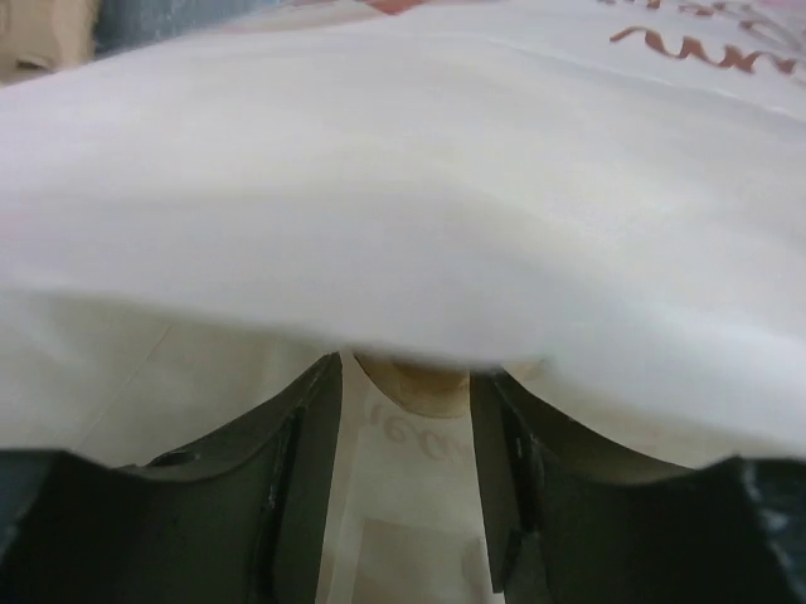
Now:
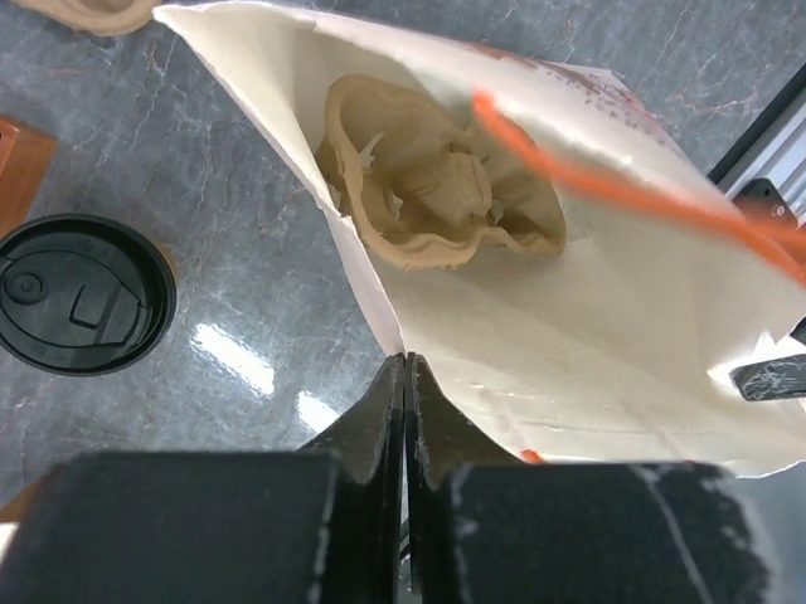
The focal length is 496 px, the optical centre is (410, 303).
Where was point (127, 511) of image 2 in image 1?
on the gripper
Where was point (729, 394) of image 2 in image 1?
out of view
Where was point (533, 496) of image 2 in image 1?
on the gripper
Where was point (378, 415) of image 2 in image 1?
on the gripper
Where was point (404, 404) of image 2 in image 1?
on the gripper
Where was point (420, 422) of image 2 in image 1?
on the gripper
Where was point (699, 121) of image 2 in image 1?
out of view
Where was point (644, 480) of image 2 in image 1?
on the gripper
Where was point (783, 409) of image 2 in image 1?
out of view
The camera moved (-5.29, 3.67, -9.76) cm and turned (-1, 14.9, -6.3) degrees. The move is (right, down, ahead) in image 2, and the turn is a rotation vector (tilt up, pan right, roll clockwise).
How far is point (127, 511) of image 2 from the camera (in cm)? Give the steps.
Match in image 1: it moves with the camera, so can't triangulate
Depth by eye ~ 3.2 cm
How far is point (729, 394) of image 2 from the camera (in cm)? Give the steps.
Match in image 1: out of view, so can't triangulate
Depth by eye ~ 22.5 cm
